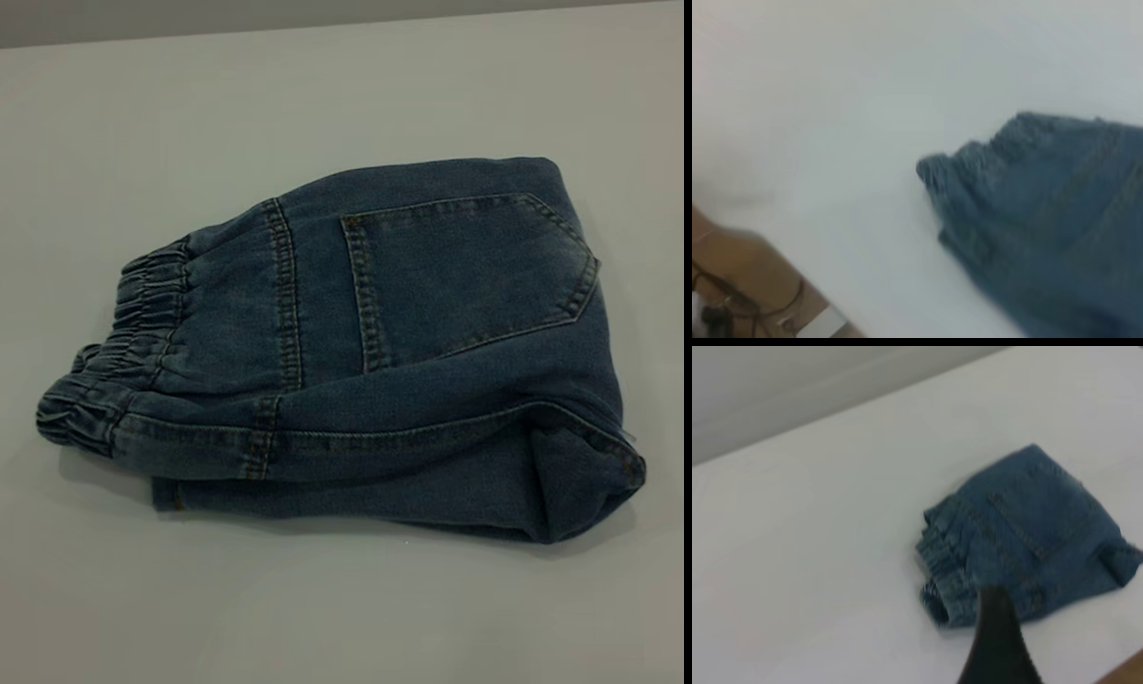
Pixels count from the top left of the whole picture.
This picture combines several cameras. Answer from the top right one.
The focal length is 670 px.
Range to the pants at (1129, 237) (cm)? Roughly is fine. 54 cm
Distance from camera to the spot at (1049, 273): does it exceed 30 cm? yep
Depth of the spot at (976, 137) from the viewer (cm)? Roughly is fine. 69 cm
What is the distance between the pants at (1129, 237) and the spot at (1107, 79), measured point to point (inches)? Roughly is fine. 9 in
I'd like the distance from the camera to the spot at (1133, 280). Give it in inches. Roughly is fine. 20 in
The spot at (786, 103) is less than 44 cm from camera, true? nope
